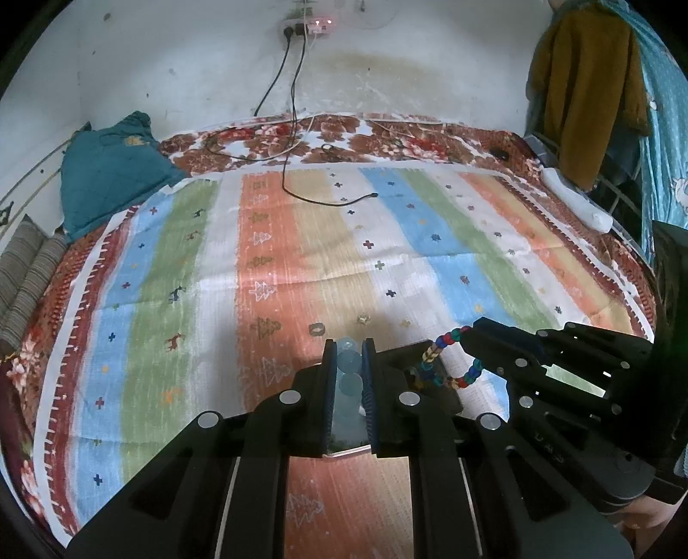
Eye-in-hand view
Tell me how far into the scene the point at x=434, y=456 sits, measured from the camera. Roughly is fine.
5cm.
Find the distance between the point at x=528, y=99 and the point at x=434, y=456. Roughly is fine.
157cm.
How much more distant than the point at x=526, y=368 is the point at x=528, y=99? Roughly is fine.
76cm.
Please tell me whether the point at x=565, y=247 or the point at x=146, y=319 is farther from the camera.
The point at x=565, y=247.
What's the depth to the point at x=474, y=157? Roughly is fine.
86cm.
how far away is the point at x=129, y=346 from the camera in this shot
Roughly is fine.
28cm.
